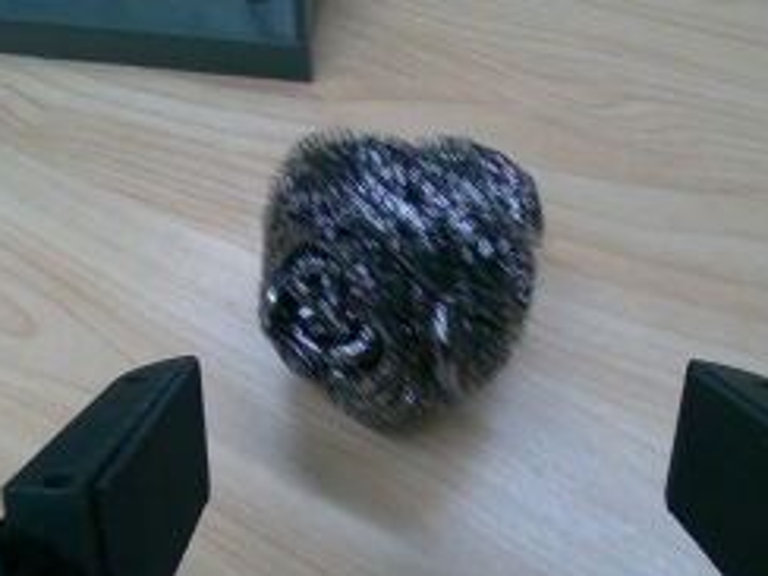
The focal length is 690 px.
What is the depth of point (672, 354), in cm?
16.6
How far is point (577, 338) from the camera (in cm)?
16.9
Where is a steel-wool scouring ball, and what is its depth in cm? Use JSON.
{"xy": [401, 221], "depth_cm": 12.2}
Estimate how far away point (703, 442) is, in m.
0.092
